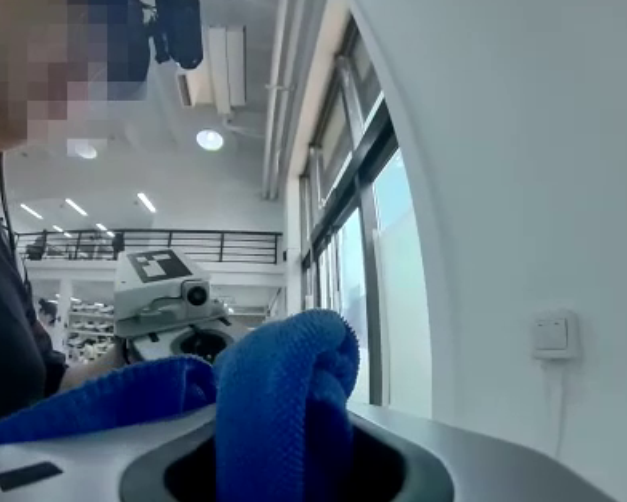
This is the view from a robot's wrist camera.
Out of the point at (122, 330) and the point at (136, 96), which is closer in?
The nearer one is the point at (122, 330).

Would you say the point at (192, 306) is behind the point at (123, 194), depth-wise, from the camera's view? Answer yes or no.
no

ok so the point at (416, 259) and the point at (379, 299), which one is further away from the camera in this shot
My answer is the point at (379, 299).

